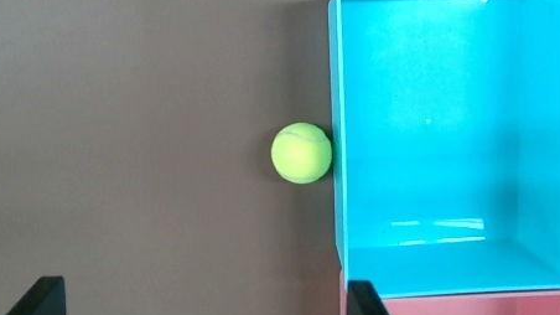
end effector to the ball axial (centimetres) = 34.5
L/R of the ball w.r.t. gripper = right
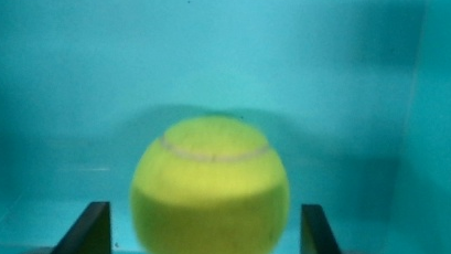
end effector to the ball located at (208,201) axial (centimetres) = 1.1
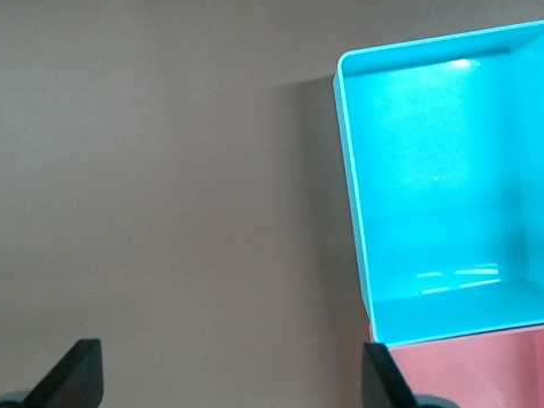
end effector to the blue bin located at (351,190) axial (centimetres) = 34.0
